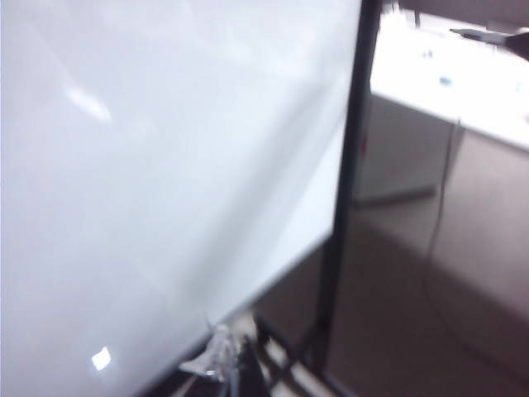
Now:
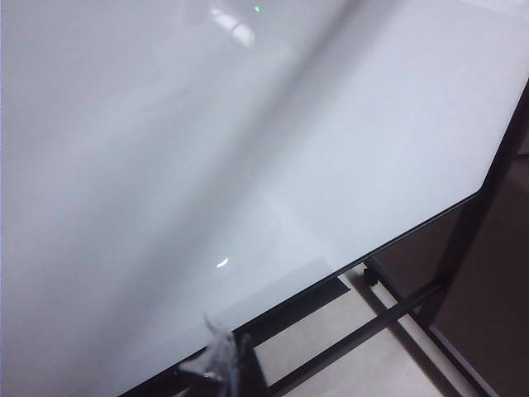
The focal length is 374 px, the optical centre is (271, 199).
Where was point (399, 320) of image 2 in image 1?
[292, 370]
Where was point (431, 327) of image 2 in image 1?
[325, 372]
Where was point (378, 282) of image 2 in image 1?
[269, 337]
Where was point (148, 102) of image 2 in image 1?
out of view
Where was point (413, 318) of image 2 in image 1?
[305, 365]
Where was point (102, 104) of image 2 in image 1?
out of view
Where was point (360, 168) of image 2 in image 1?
[217, 214]
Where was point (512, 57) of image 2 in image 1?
[328, 113]
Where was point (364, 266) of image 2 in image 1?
[255, 325]
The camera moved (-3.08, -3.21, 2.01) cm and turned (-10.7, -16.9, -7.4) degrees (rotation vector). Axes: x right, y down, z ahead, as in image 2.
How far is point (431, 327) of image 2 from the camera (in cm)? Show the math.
In image 1: (325, 372)
Lens distortion: small
Corrected for the turn = (325, 372) rotated by (10.7, 16.9, 7.4) degrees = (418, 315)
Shift in x = 418 - 431 = -13 px
Pixels from centre = 418 - 271 = 147 px
Depth = (focal length * move right - pixels from centre * move ahead) / shift = (374 * (-3.08) - 147 * 2.01) / (-13) = (-1151.92 - 295.47) / (-13) = -1447.39 / (-13) = 111.3 cm
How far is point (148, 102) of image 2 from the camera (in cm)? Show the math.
In image 1: out of view, so can't triangulate
Depth by eye ≈ 26.9 cm
